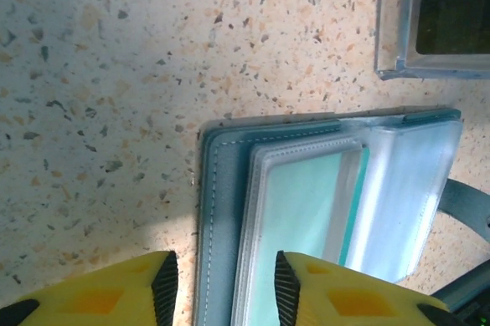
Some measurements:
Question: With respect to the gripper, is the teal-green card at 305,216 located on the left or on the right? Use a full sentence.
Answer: To line up with the teal-green card at 305,216, the gripper must shift right.

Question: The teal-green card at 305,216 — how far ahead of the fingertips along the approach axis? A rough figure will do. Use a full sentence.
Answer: The fingertips would come level with the teal-green card at 305,216 after a forward move of 1 inch.

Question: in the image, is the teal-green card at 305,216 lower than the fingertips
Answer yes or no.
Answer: No.

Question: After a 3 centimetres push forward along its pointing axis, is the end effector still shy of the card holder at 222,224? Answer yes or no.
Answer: No.

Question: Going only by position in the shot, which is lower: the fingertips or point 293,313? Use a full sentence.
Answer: Point 293,313 is lower in the shot.

